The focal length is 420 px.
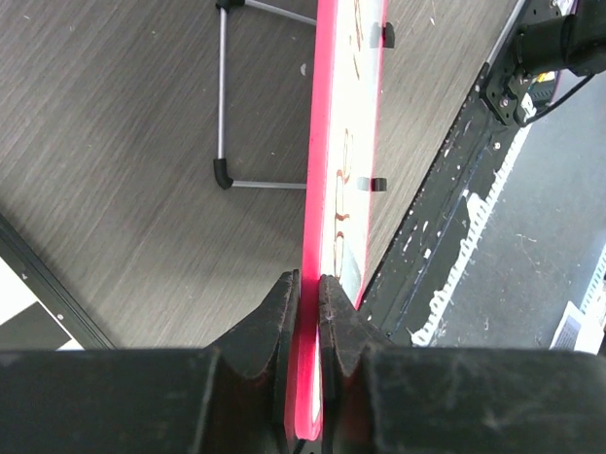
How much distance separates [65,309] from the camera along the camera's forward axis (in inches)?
11.23

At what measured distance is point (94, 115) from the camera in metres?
0.299

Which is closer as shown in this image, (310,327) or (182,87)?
(310,327)

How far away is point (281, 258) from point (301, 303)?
0.285 m

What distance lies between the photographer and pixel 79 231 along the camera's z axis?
301 mm

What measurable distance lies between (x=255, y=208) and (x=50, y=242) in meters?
0.158

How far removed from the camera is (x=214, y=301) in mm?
361

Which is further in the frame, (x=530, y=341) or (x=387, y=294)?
(x=530, y=341)

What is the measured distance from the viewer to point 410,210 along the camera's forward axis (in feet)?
1.566

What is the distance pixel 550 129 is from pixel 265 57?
470 millimetres

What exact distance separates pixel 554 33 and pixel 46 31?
524 millimetres

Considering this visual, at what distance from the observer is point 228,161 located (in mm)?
355

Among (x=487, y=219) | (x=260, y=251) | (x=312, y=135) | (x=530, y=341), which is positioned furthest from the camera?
(x=530, y=341)

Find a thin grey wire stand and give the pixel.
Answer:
(222,103)

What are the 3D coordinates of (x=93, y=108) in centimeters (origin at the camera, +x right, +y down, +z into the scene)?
(-14.7, -8.3, 29.8)

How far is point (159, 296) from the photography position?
1.102ft

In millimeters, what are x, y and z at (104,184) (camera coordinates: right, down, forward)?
(-144, -31, 307)

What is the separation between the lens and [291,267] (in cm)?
39.9
